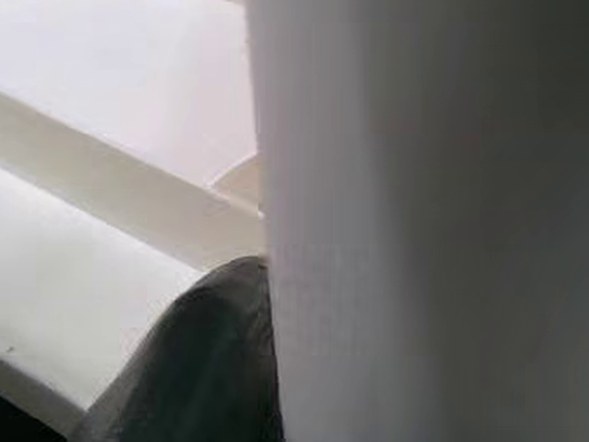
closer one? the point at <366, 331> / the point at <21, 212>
Pretty sure it's the point at <366, 331>.
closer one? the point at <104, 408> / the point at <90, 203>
Pretty sure it's the point at <104, 408>.
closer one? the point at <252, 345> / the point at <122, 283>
Pretty sure it's the point at <252, 345>.
